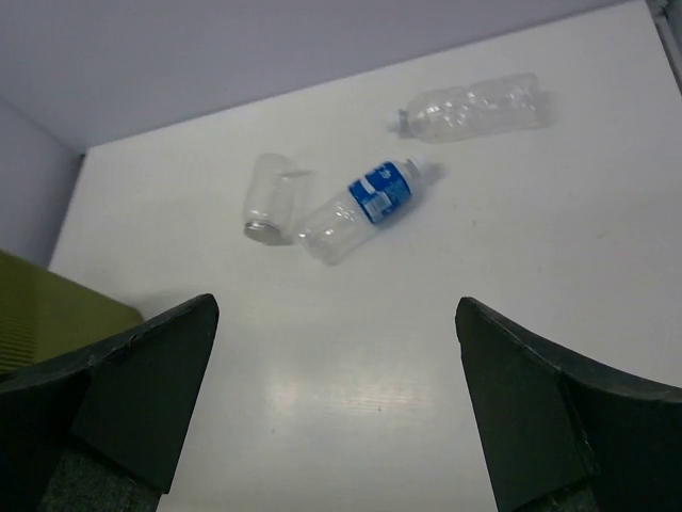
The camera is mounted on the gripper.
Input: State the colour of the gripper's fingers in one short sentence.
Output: The gripper's fingers are black.
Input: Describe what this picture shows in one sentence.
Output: Two clear plastic bottles, one with a blue label, and a clear can-like container lie on a white surface, with dark gripper fingers at the bottom and an olive-green object at the left edge.
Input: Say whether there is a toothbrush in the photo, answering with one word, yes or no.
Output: No
Input: Next, the distance between point x=55, y=452 and the blue label near x=380, y=192. (Unit: centimetres) A rough figure will do.
Output: 49
Input: Depth estimate for point x=437, y=347, please. (Unit: centimetres) A rough figure will do.
Output: 50
